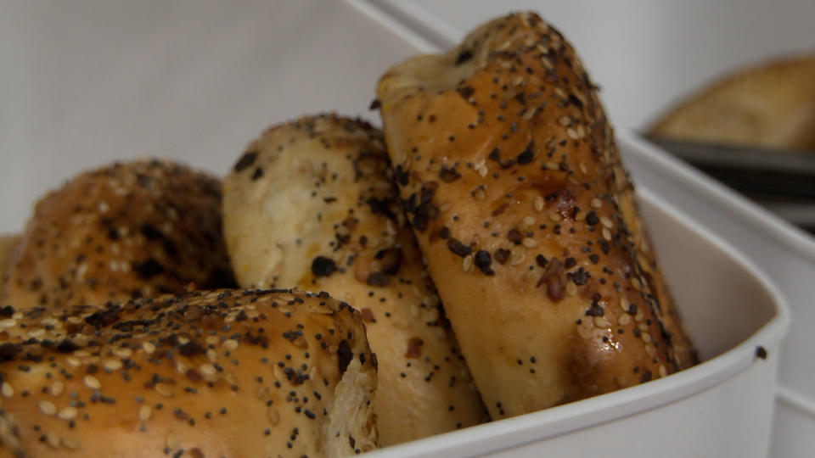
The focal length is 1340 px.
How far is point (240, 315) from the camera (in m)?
0.280
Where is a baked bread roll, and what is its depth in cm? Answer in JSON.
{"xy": [526, 220], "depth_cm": 31.5}
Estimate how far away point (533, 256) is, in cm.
31.3
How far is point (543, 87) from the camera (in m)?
0.336
